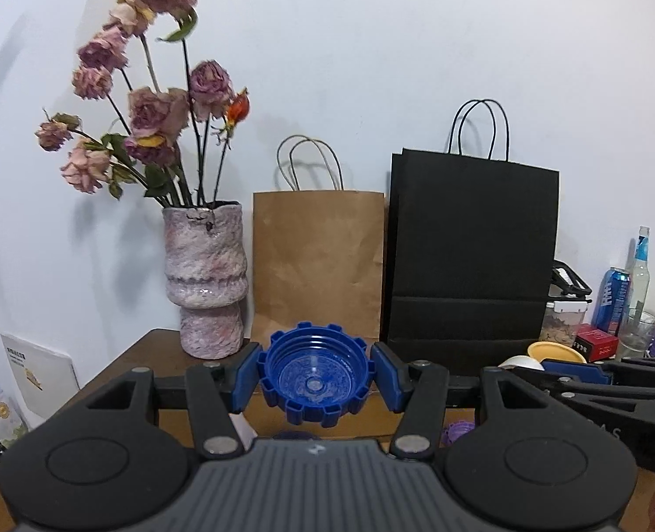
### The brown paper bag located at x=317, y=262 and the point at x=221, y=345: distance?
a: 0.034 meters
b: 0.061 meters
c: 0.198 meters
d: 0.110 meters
c

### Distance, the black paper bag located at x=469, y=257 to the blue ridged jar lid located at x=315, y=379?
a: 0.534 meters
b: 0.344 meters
b

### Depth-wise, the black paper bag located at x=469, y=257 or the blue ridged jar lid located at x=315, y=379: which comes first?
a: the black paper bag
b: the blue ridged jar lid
b

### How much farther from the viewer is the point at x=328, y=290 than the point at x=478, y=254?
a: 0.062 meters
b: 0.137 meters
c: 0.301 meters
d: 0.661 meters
a

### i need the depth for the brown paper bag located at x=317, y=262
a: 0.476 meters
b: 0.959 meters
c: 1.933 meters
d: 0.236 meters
a

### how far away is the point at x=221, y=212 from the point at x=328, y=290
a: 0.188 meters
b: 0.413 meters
a

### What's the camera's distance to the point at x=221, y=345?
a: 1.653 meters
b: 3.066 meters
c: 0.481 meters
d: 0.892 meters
c

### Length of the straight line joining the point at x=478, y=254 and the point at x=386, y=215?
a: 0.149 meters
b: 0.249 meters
a

